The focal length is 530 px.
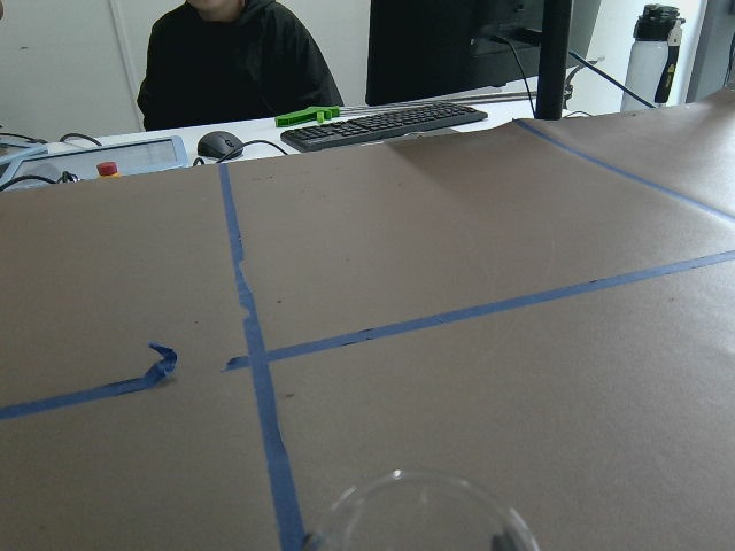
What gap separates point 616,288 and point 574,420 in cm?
13.7

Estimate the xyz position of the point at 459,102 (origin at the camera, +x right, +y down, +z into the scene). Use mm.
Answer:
(228, -429, 1331)

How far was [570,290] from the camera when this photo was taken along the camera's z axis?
35.8cm

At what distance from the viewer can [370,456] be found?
24.2cm

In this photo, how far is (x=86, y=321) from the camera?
351 millimetres

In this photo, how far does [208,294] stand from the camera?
1.232 ft

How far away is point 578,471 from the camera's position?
0.230 m

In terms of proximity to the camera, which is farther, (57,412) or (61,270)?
(61,270)

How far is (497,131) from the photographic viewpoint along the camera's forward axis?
70.9 cm

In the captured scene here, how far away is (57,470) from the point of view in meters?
0.242

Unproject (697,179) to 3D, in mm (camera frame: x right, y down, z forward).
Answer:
(330, -94, 531)

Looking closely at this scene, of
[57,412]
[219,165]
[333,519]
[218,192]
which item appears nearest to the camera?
[333,519]

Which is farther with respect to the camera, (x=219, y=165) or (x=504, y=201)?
(x=219, y=165)

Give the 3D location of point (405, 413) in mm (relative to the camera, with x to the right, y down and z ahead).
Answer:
(18, 70, 265)

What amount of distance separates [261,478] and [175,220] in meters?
0.322

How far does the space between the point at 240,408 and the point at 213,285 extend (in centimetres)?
13.7

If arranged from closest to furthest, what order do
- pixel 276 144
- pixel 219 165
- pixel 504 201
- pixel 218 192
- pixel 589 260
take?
pixel 589 260, pixel 504 201, pixel 218 192, pixel 219 165, pixel 276 144

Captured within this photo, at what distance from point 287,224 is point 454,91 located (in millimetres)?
444

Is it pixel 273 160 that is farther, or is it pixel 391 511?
pixel 273 160

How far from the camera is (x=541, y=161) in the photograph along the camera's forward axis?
0.602 m

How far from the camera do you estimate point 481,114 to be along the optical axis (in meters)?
1.184

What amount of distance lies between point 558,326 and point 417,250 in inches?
5.28

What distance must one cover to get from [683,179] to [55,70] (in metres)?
2.390
